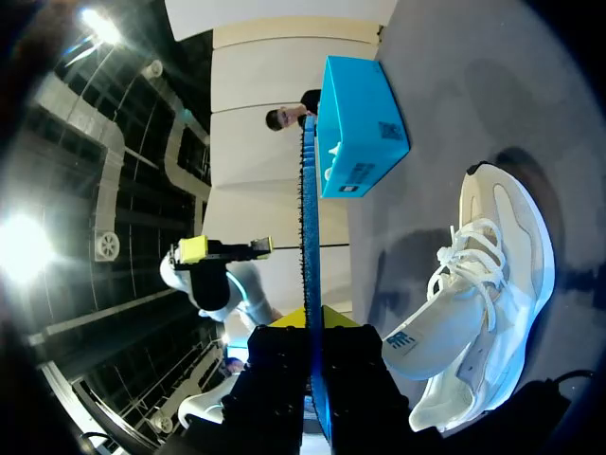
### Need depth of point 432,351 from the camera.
about 0.09 m

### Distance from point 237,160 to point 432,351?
about 2.02 m

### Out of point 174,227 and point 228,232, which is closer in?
point 228,232

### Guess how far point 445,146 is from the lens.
about 0.24 m

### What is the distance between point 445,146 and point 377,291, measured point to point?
about 0.46 m

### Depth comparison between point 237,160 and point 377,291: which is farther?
point 237,160

